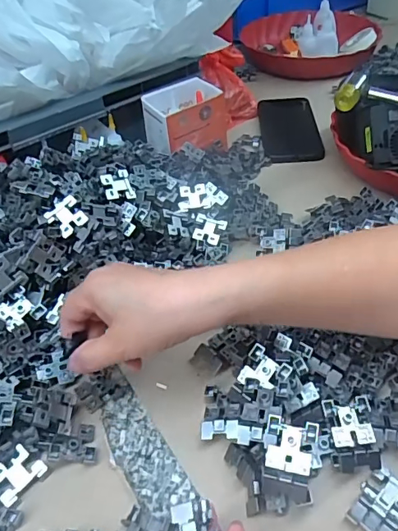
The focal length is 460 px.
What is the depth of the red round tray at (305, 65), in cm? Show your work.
Opposite edges: (239, 37), (382, 37)
Actual size ≈ 25.4 cm
Size in pixels = 382 - 239 = 143 px
Depth = focal length × actual size / size in pixels = 460 × 25.4 / 143 = 81.7 cm
